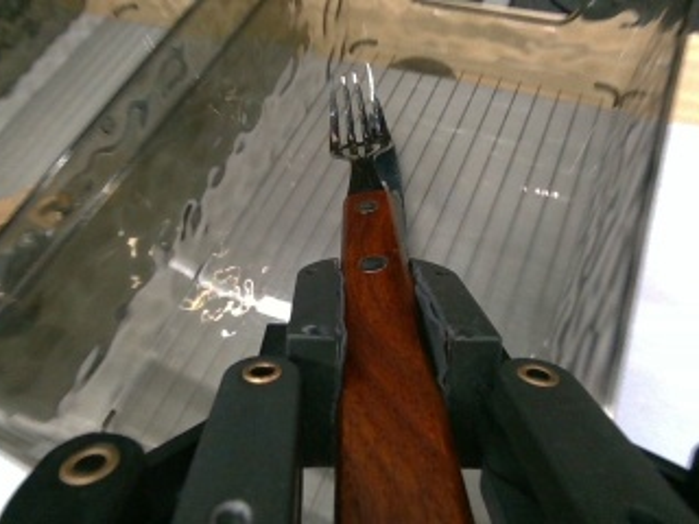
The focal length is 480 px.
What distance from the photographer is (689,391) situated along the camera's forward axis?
0.178 m

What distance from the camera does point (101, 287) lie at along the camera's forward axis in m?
0.160

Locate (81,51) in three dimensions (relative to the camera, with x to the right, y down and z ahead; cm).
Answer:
(-17.8, -14.0, 30.4)

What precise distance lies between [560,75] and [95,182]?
225mm

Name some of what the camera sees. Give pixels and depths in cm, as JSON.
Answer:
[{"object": "steel fork", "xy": [376, 328], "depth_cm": 8.8}]

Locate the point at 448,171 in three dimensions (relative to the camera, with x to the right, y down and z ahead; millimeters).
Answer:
(48, -44, 232)

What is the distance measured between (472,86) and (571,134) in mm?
56

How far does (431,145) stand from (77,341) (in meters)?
0.180

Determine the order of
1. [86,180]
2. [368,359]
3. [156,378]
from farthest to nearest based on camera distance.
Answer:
1. [156,378]
2. [86,180]
3. [368,359]

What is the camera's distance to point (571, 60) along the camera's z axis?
24.0cm

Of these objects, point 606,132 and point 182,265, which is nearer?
point 182,265

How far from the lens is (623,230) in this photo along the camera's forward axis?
14.1 cm

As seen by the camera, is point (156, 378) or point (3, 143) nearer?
point (156, 378)

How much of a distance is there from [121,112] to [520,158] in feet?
0.582

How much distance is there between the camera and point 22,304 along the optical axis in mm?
133

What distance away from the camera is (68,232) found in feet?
0.543

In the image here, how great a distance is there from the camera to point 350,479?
2.55 inches

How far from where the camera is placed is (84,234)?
145mm
